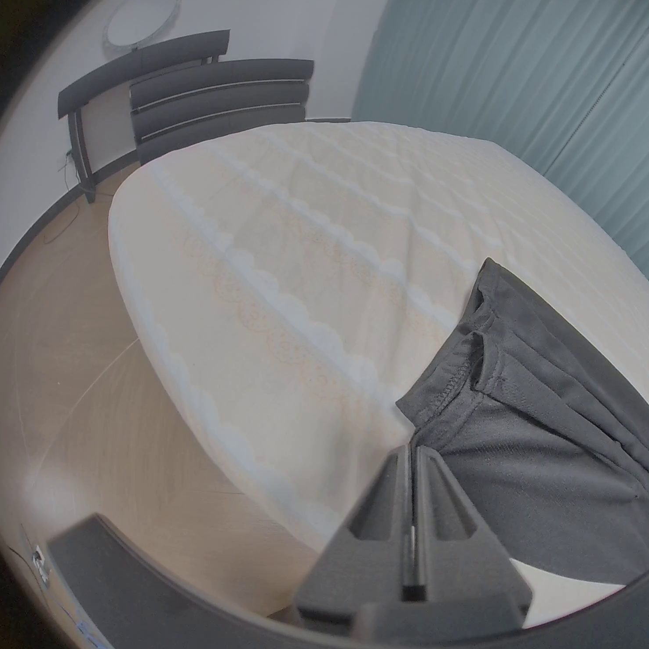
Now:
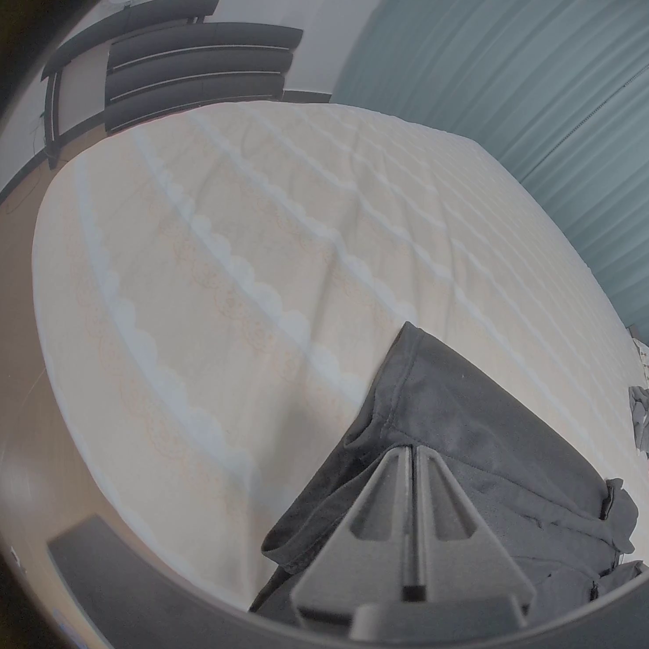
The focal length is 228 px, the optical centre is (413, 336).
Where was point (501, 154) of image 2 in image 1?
[522, 153]
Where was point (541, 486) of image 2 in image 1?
[611, 420]
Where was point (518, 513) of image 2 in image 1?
[594, 442]
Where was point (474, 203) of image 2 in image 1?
[507, 194]
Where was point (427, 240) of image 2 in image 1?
[477, 220]
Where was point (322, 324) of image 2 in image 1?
[412, 273]
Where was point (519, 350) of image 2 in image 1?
[570, 309]
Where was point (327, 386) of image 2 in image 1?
[423, 315]
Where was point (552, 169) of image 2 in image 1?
[572, 159]
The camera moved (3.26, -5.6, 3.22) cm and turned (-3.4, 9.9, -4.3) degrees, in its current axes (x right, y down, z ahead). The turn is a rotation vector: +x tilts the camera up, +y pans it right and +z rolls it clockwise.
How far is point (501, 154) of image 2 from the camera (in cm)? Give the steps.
Match in image 1: (522, 153)
Lens distortion: too large to triangulate
Depth ≈ 112.4 cm
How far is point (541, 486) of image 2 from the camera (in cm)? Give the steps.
Match in image 1: (611, 420)
Lens distortion: too large to triangulate
Depth ≈ 17.0 cm
